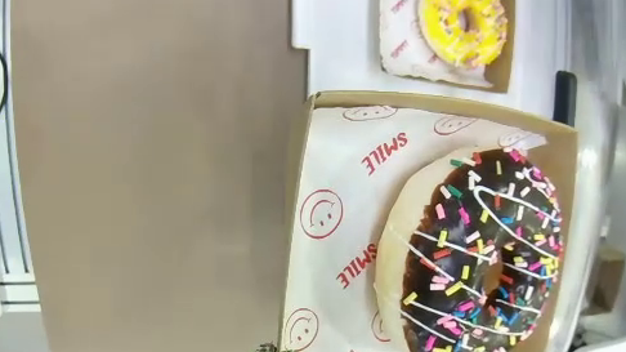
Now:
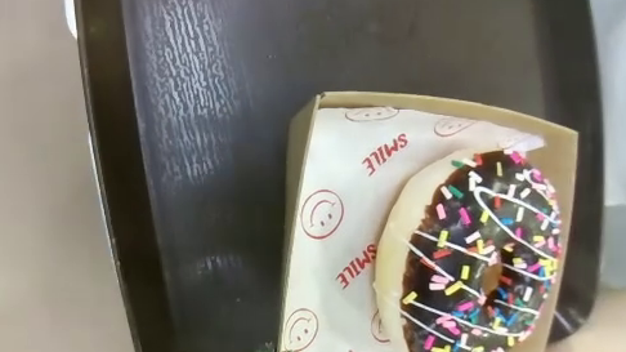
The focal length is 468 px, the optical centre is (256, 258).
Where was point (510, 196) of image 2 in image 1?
moved
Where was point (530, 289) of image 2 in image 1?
moved
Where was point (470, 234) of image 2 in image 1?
moved
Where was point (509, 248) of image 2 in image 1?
moved
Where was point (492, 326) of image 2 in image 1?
moved
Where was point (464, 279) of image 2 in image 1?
moved
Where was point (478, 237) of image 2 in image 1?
moved
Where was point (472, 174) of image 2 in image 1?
moved
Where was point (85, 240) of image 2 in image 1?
[252, 1]
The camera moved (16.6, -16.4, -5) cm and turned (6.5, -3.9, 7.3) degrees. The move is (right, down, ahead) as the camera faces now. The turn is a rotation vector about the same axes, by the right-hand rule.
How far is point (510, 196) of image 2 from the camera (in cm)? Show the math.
Match in image 1: it moved, so can't triangulate
Estimated depth ≈ 14.6 cm
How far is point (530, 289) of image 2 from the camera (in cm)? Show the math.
Match in image 1: it moved, so can't triangulate
Estimated depth ≈ 15.8 cm
